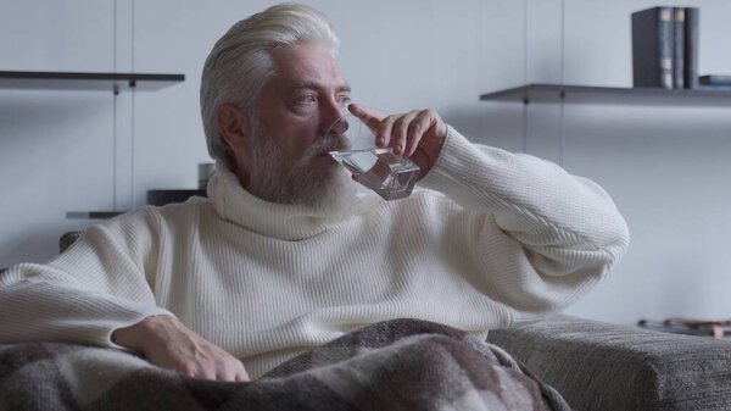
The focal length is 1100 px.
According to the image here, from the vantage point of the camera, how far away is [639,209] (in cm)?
333

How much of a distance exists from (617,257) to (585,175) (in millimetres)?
1540

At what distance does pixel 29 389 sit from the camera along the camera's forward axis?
1088 mm

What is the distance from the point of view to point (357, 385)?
41.3 inches

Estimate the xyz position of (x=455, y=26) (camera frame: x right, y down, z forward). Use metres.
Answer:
(0.26, -0.51, 3.13)

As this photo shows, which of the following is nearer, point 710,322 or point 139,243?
point 139,243

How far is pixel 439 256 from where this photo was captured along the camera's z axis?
1.73m

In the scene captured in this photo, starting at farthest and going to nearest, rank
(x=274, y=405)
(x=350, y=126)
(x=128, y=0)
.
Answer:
1. (x=128, y=0)
2. (x=350, y=126)
3. (x=274, y=405)

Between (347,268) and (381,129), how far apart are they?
0.25 metres

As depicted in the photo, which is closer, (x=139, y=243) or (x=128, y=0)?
(x=139, y=243)

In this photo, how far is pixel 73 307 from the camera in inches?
53.9

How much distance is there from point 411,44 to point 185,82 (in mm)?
647

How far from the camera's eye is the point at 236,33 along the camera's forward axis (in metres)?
1.80

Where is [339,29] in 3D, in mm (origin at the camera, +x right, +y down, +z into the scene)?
(-72, -481, 3010)

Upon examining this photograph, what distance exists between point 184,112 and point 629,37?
1.37m

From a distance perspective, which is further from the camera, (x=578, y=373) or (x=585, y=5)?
(x=585, y=5)

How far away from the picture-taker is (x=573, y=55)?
10.6ft

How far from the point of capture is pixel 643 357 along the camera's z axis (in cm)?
155

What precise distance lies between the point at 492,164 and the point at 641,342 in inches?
13.6

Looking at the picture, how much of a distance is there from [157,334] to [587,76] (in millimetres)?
2224

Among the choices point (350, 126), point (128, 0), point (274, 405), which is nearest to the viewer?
point (274, 405)

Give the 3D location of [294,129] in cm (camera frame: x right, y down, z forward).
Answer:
(-11, -12, 174)

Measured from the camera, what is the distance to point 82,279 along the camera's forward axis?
156cm
